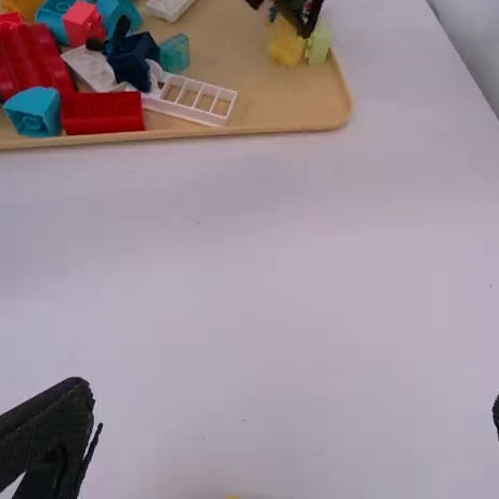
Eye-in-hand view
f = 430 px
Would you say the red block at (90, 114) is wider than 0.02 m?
yes

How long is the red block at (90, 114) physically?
0.064 m

